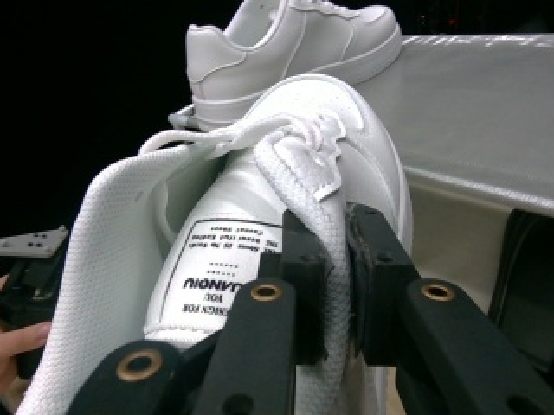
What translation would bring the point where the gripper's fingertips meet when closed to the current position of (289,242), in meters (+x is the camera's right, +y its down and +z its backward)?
(-0.011, 0.000, 0.025)

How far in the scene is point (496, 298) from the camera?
1.085 feet

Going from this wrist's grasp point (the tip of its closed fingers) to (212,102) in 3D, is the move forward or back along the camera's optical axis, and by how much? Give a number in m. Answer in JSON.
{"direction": "forward", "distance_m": 0.222}

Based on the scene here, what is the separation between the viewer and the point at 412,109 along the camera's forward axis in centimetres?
33.2

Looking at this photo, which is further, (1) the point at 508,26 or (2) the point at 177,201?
(1) the point at 508,26

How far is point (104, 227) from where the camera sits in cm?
9.9

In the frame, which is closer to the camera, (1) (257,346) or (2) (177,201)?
(1) (257,346)

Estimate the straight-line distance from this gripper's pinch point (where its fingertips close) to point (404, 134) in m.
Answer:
0.222

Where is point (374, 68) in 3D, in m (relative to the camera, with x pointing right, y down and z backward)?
(0.109, -0.155, -0.412)

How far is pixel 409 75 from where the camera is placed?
1.274 ft

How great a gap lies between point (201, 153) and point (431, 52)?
380mm

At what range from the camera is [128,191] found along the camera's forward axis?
0.348 ft

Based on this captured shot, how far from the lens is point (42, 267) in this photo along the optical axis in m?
0.377

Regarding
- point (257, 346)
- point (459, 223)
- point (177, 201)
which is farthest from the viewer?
point (459, 223)

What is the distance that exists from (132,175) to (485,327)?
92mm

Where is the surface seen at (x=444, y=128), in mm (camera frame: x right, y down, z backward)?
(134, -63, -293)

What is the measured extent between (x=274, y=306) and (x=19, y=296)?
15.87 inches

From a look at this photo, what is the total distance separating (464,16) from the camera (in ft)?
5.436

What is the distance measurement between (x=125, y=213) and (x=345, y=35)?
346 mm

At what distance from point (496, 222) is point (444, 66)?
19.8cm

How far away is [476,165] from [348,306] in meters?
0.205

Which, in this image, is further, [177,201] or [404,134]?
[404,134]

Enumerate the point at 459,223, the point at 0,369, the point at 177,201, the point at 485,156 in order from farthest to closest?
the point at 459,223
the point at 0,369
the point at 485,156
the point at 177,201

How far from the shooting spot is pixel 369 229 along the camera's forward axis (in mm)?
91

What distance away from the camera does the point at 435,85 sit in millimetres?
354

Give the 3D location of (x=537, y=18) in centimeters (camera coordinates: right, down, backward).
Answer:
(133.2, -97.0, -184.7)

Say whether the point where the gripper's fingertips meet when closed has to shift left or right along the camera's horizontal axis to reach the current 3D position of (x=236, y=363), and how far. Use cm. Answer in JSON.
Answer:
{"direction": "left", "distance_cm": 2.0}
